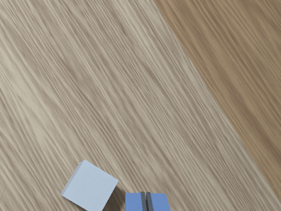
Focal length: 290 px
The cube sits 214 millimetres from the camera.
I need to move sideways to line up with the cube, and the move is 34 millimetres to the left.
